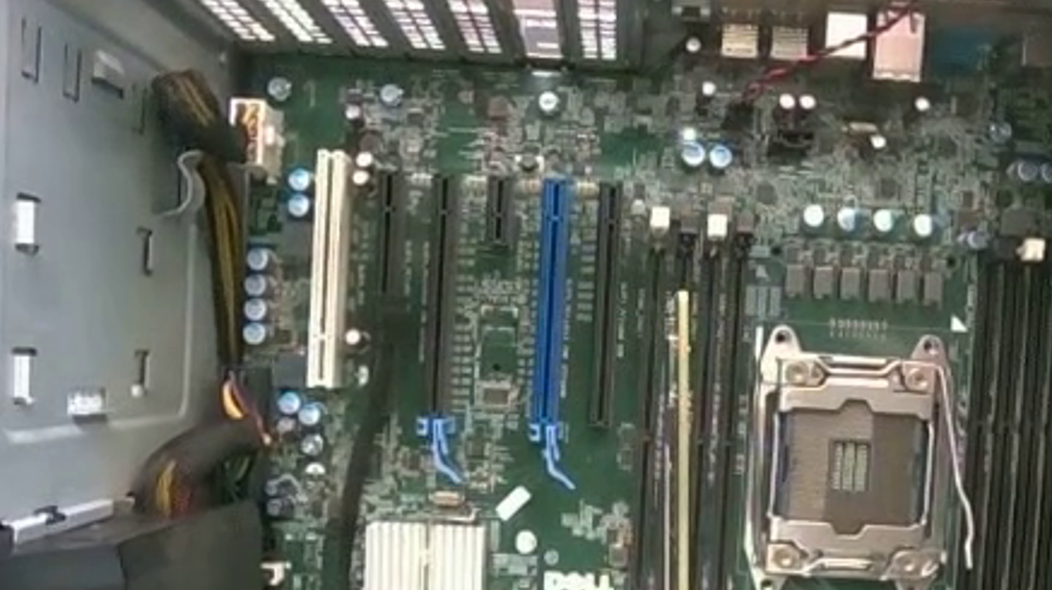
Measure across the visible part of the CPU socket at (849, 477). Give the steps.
Real size ≈ 8.3 cm
Edge pixels: (844, 579), (857, 357)
Size in pixels = √((857 − 844)² + (579 − 357)²) = 222 px
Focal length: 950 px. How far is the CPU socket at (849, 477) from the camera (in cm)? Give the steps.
Depth = focal length × real size ÷ size in pixels = 950 × 8.3 ÷ 222 = 35.5 cm
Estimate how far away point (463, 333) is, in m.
0.357
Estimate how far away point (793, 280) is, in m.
0.352
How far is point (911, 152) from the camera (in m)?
0.357
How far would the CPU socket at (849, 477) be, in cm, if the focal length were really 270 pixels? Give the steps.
Depth = focal length × real size ÷ size in pixels = 270 × 8.3 ÷ 222 = 10.1 cm
